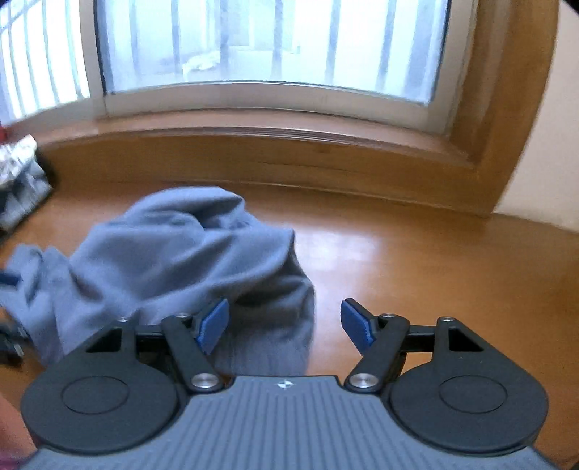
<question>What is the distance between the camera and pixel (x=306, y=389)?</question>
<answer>approximately 0.056 meters</answer>
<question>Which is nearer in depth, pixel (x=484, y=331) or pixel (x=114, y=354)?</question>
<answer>pixel (x=114, y=354)</answer>
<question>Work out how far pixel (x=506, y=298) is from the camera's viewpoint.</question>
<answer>approximately 0.260 meters</answer>
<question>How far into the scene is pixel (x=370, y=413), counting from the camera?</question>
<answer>approximately 0.046 meters</answer>
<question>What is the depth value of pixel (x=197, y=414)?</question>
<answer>approximately 0.046 meters</answer>
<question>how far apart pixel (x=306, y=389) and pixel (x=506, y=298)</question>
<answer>approximately 0.353 meters</answer>
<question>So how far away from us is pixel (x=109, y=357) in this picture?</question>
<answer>approximately 0.059 meters</answer>
